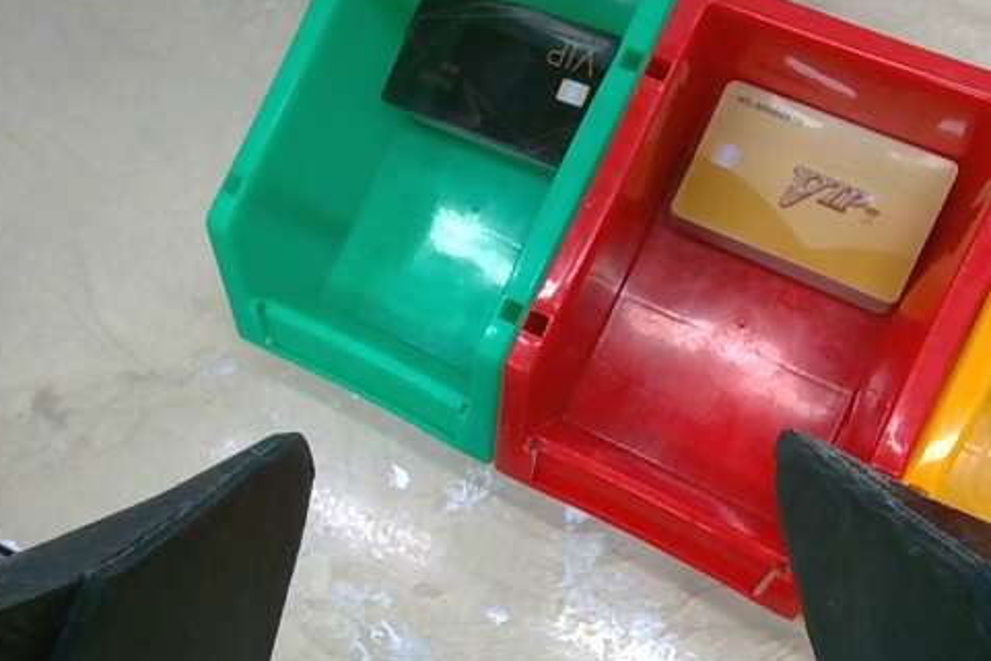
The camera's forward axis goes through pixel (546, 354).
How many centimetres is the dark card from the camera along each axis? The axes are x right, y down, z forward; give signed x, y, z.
(-2.1, -11.2, 31.6)
